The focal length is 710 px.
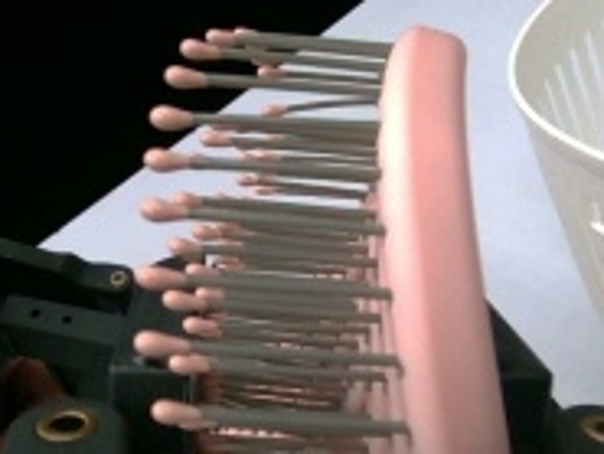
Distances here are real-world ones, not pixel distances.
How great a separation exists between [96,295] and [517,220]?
188 mm

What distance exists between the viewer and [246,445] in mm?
78

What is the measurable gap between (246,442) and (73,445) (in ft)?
0.065

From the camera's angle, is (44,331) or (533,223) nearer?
(44,331)

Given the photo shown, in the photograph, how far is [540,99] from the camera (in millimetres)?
223

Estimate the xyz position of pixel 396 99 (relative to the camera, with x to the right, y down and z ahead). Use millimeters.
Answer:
(10, -13, 76)

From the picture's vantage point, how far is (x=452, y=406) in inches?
2.55

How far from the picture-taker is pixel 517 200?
32.3cm

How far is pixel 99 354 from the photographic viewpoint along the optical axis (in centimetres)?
19.2

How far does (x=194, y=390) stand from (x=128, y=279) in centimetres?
14.2

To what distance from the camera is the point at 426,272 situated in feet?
0.224

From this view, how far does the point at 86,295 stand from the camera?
0.672 ft

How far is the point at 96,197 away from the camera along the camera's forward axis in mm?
1066

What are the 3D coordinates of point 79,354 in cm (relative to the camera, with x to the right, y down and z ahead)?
(-6.2, 3.6, 19.2)

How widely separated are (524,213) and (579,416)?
250mm

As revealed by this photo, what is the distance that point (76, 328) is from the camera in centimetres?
19.2

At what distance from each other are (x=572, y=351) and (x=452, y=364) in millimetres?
205

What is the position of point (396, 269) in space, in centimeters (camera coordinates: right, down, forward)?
(0.9, 0.4, 7.0)

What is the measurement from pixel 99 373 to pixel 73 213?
0.913 m
